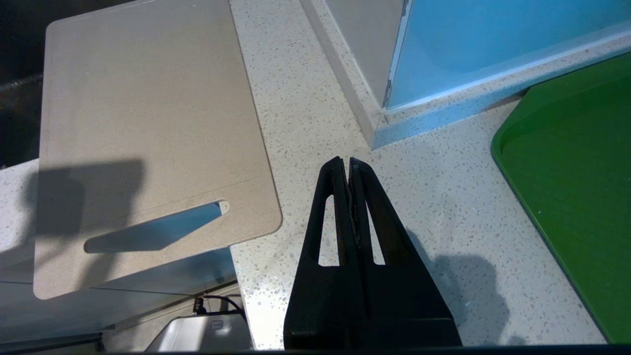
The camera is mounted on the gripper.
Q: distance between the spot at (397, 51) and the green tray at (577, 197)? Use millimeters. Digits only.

227

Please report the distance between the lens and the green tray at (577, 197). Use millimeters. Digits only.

296

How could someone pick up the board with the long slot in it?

Hold it through the slot near its edge and lift it steadily.

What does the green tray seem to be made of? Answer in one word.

Plastic

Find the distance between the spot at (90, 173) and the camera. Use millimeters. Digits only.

348

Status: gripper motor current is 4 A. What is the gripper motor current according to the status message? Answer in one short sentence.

The gripper motor current is 4 A.

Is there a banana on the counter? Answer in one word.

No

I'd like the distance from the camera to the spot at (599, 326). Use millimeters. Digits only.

245

